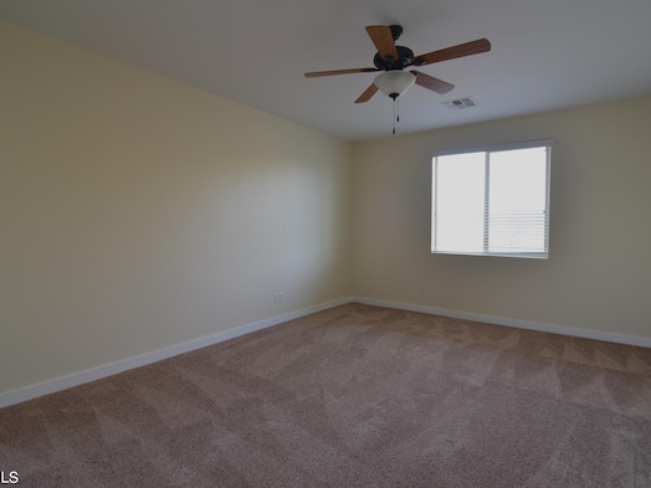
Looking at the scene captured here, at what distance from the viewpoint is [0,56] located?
230 cm

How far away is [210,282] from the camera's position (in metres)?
3.66

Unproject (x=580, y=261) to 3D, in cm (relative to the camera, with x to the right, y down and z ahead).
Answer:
(296, 20, 391)

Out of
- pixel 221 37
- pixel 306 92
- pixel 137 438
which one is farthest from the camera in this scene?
pixel 306 92

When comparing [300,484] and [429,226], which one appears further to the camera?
[429,226]

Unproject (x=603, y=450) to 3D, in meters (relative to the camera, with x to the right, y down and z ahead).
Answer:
(1.59, 1.18, 1.96)

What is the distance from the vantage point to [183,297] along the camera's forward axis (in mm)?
3421

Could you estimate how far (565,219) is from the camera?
3.96m

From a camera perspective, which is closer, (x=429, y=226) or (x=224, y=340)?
(x=224, y=340)

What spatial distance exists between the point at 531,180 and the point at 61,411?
16.8ft

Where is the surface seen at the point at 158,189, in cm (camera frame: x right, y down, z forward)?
(-158, -52, 319)

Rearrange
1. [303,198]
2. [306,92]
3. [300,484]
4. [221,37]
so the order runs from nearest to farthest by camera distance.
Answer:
[300,484]
[221,37]
[306,92]
[303,198]

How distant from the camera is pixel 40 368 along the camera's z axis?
254 centimetres

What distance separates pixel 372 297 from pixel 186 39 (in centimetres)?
432

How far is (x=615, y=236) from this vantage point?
372 cm

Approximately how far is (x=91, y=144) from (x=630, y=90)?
16.5 feet

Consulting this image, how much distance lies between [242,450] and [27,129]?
2.66 m

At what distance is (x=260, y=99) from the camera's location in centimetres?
373

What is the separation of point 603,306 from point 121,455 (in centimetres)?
469

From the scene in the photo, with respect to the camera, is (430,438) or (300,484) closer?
(300,484)

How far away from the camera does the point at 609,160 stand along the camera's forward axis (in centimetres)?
373

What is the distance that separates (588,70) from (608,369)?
2664 mm

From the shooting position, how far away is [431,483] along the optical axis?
1707mm
